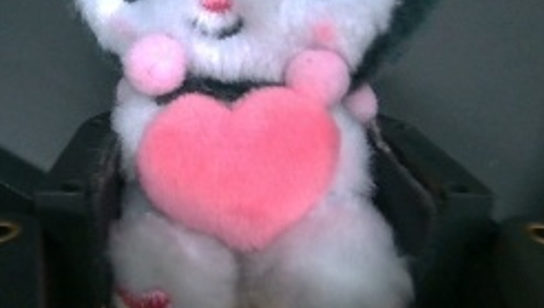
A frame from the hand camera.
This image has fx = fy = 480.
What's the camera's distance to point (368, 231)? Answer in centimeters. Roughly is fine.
7 cm
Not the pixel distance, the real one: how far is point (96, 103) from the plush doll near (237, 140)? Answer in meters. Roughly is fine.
0.07 m
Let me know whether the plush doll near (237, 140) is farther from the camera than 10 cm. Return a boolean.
False
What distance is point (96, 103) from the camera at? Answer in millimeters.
120 mm
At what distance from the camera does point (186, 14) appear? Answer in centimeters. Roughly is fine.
7 cm
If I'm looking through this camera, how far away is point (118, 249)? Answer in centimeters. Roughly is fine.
7 cm
